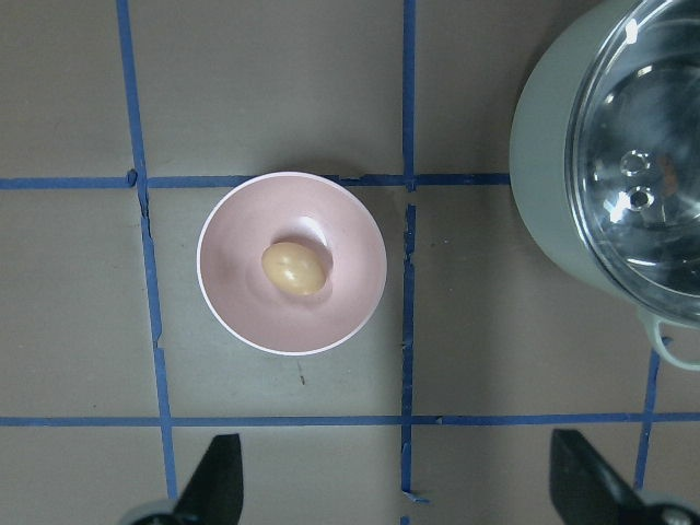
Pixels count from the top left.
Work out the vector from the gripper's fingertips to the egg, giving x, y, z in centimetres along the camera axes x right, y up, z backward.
-6.4, 5.3, -26.8

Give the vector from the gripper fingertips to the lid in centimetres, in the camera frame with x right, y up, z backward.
20.8, 14.9, -23.9

